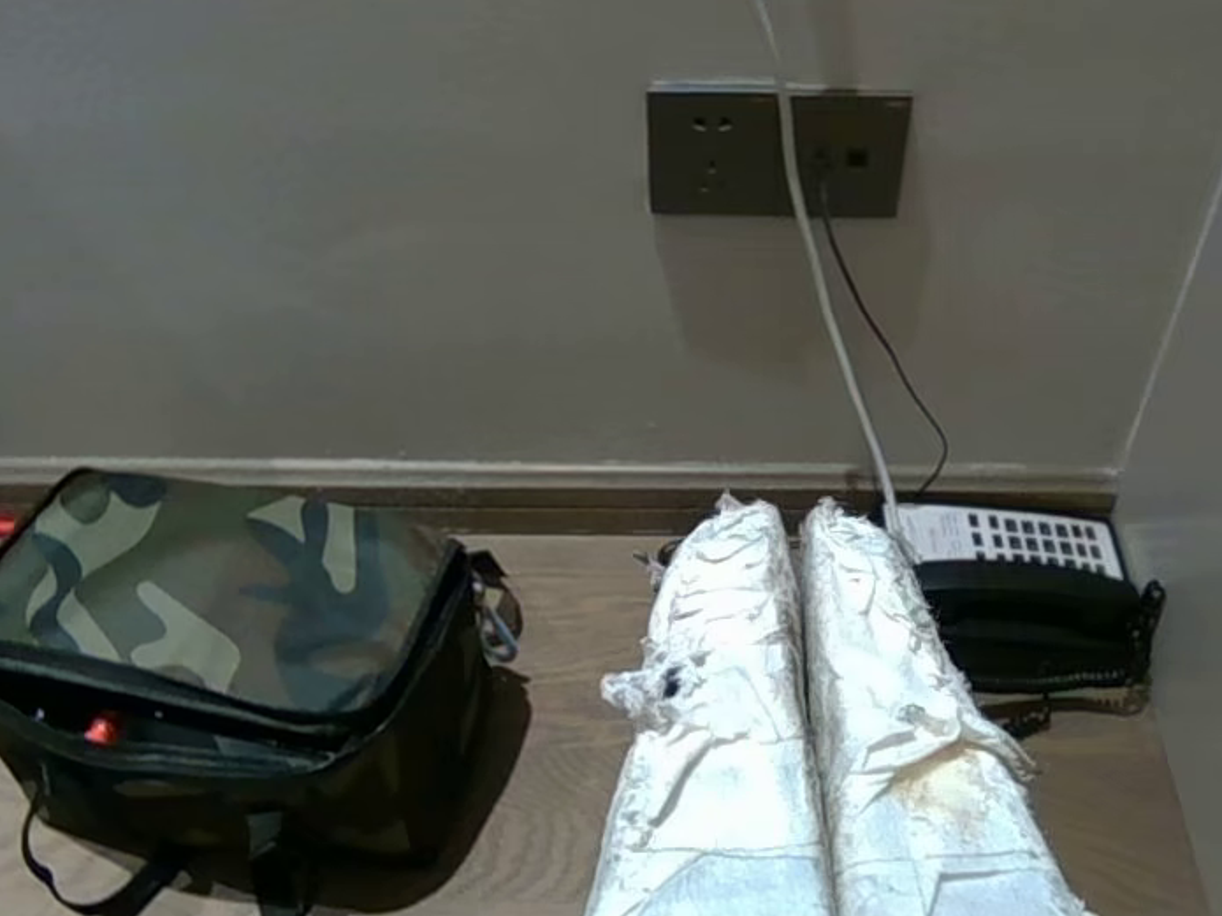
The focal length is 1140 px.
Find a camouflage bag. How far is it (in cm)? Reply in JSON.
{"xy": [224, 646], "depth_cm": 72.7}
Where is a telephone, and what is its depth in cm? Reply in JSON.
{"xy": [1045, 614], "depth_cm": 90.6}
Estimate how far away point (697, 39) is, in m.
0.714
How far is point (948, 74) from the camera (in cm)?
73.0
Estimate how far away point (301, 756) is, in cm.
70.3
